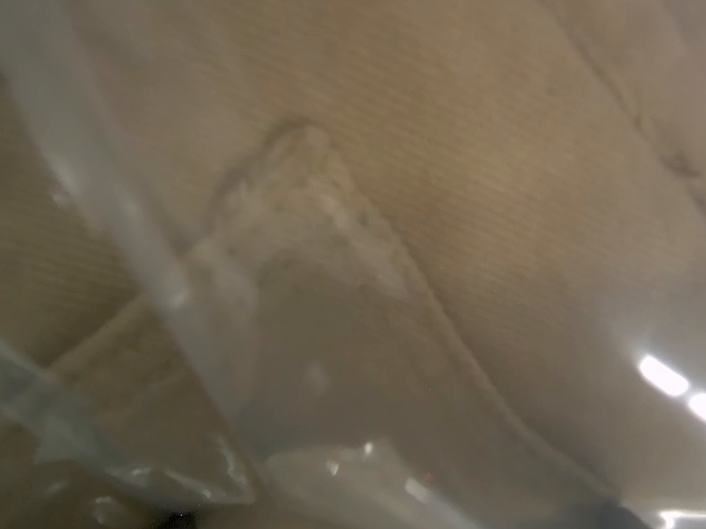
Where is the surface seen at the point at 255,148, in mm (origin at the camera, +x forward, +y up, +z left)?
(65, 16, 14)

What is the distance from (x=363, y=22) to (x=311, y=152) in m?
0.018

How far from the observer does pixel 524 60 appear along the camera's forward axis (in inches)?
2.48

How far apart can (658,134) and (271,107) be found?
0.063 metres

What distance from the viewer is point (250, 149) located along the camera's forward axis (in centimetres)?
6.5

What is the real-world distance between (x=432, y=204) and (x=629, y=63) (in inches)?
1.49

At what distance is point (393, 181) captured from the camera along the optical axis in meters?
0.065

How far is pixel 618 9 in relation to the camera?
6.3 centimetres

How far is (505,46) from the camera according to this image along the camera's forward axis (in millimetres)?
63

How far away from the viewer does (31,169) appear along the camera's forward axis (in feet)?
0.233

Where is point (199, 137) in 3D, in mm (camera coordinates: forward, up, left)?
(66, 17, 22)

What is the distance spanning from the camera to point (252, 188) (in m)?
0.066

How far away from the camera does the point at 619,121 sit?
0.214 feet

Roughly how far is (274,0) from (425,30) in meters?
0.021

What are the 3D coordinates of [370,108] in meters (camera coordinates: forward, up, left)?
(0.063, 0.021, -0.003)

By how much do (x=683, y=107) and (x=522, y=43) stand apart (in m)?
0.030

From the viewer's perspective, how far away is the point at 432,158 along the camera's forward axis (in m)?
0.063

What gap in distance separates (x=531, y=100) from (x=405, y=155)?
0.022 meters
